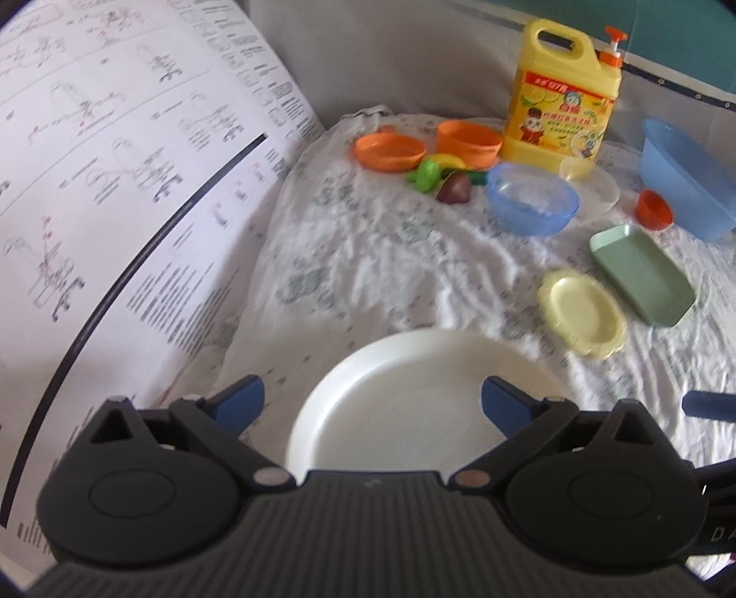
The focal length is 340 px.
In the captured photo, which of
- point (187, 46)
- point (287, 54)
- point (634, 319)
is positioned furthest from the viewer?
point (287, 54)

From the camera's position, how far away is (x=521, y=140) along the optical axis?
41.5cm

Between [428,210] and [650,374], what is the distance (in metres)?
0.28

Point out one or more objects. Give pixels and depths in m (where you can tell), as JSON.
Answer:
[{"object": "blue basin", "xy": [690, 170]}, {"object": "orange plate", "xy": [389, 152]}, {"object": "white round plate", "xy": [405, 405], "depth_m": 0.213}, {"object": "yellow detergent jug", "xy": [566, 92], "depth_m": 0.339}, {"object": "orange bowl", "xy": [467, 140]}, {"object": "large printed sheet", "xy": [115, 184], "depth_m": 0.243}]

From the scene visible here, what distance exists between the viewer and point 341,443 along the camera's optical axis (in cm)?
19.8

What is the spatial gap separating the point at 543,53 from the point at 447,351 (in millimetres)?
392

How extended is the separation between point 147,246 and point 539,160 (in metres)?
0.50

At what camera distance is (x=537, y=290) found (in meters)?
0.28

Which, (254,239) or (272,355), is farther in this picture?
(254,239)

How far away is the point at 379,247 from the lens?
1.060ft

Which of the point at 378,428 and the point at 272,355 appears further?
the point at 272,355

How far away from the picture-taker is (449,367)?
0.23 meters

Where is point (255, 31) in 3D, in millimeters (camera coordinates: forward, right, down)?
(473, -217, -497)

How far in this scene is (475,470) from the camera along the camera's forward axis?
63mm

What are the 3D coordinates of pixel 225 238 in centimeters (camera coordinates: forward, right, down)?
(33.7, -15.5, -6.1)

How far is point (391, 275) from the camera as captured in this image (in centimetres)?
30.1

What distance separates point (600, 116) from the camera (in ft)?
1.13
